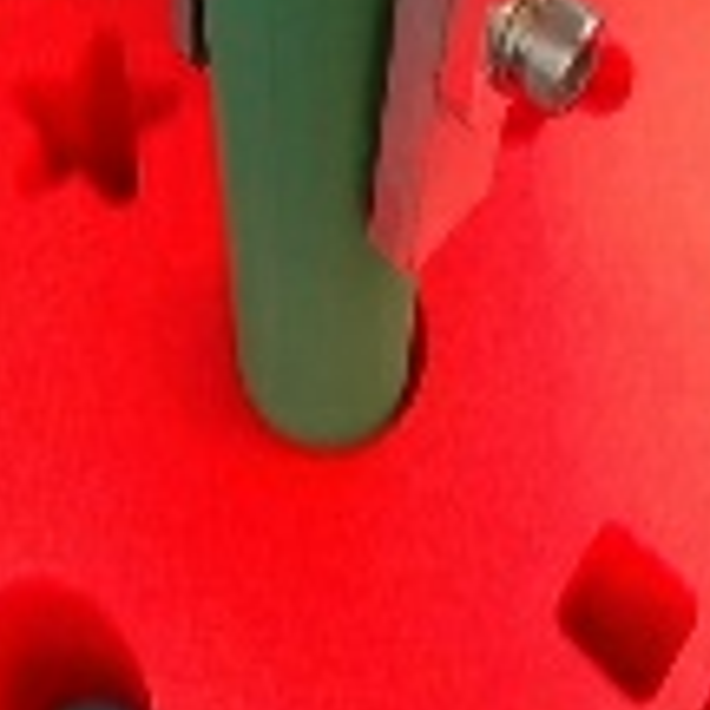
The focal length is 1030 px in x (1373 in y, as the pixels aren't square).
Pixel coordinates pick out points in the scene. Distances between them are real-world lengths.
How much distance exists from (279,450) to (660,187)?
0.286 feet

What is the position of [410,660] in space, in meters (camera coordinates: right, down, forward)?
(0.009, 0.037, 0.171)

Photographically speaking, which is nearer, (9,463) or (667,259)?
(9,463)

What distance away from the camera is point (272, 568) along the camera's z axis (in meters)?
0.177

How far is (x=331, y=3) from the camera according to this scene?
0.380 feet

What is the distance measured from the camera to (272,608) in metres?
0.174

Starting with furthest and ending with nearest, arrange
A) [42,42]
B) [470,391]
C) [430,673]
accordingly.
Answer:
[42,42] → [470,391] → [430,673]

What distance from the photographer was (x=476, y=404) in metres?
0.190

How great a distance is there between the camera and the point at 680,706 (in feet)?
0.555

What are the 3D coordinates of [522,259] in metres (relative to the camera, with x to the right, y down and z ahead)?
(0.032, -0.014, 0.204)

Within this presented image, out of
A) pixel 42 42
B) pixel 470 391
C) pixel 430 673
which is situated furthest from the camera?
pixel 42 42

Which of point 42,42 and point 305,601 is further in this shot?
point 42,42

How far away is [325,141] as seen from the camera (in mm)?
131

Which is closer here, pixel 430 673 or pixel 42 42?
pixel 430 673

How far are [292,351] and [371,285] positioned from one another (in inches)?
0.70

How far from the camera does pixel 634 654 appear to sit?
0.195 m

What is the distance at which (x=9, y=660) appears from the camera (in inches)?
7.26

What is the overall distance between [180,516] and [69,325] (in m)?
0.038

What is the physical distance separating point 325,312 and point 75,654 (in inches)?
3.02

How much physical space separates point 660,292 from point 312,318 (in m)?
0.077

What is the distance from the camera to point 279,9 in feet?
0.384

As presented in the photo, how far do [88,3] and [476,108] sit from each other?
5.53 inches

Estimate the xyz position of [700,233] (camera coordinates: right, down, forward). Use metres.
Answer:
(0.067, -0.018, 0.207)
